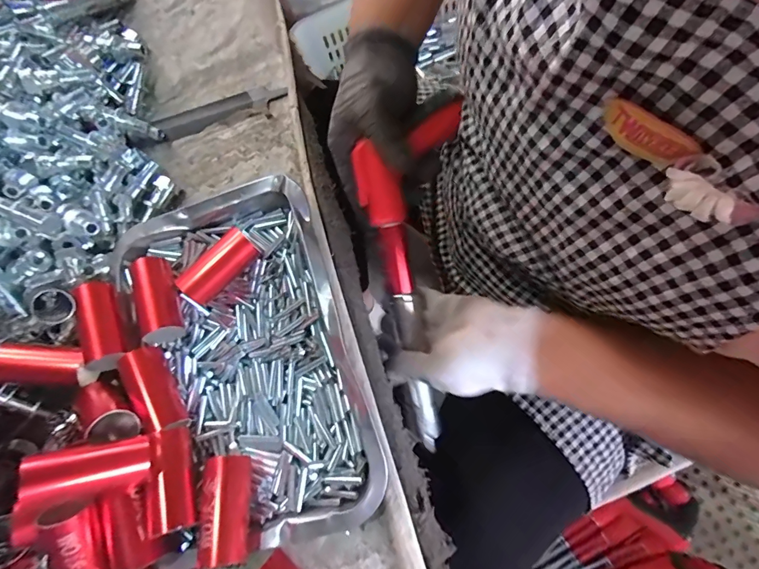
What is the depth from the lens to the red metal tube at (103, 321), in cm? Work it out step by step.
Edges: (89, 281), (110, 370)
Actual span across the line of sight ≈ 6.9 cm
Apparent span = √((110 - 89)² + (370 - 281)²) = 91 px
Focal length ≈ 400 px
Distance = focal length × actual span / apparent span = 400 × 6.9 / 91 = 30.3 cm
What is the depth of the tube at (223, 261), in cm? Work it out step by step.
Edges: (186, 295), (249, 238)
Actual span across the line of sight ≈ 6.6 cm
Apparent span = √((249 - 186)² + (295 - 238)²) = 85 px
Distance = focal length × actual span / apparent span = 400 × 6.6 / 85 = 31.1 cm
